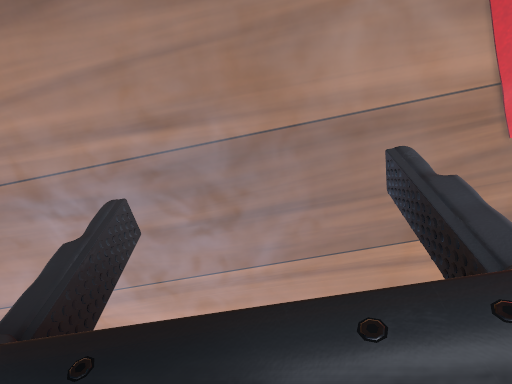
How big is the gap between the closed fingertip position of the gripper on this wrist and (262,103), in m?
0.09

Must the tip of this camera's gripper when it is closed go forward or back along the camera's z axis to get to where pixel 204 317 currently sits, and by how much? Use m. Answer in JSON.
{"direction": "back", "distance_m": 0.087}

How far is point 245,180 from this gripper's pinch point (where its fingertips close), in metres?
0.10

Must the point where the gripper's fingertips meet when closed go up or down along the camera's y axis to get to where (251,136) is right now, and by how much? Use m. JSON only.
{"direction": "up", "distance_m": 0.037}

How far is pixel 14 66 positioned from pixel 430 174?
0.769 feet

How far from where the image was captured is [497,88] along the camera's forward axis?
8.52 inches

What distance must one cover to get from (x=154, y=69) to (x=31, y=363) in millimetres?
182

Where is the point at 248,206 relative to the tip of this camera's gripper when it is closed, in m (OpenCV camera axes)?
(-0.005, 0.010, 0.104)

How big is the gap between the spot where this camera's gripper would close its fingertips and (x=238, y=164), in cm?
9.1

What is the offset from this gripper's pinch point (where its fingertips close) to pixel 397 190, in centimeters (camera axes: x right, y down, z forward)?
(5.4, -0.2, -2.0)

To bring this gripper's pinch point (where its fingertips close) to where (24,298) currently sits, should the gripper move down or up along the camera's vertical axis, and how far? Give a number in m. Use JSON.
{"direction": "down", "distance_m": 0.031}

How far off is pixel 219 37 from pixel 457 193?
0.16 m

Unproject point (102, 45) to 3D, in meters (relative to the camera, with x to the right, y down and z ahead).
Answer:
(-0.090, -0.086, 0.205)

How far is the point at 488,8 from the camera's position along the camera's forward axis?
196 mm

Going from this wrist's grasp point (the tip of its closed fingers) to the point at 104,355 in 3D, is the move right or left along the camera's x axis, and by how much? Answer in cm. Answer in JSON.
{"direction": "left", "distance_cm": 2.7}

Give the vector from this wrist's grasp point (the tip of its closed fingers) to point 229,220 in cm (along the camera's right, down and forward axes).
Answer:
(-1.9, 2.0, 11.0)

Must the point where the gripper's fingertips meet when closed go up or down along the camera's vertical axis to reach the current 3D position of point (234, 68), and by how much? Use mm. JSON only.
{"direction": "up", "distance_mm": 75}

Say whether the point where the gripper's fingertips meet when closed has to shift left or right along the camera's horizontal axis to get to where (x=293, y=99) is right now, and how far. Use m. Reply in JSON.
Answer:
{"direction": "right", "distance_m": 0.024}

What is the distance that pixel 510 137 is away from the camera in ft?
0.75

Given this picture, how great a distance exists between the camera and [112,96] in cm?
22.0
